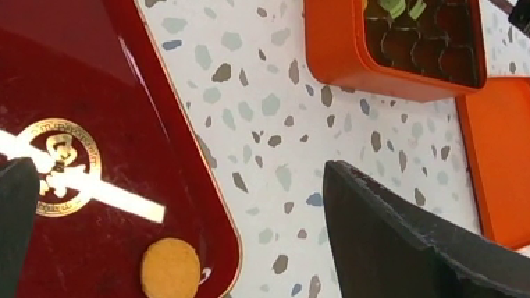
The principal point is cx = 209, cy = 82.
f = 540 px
Prompt: Could you estimate how far the orange cookie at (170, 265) is from the gripper's fingertips in each direction? Please give signed x, y, z in mm, where the axes are x right, y down, z forward.
Response: -16, 88, 186

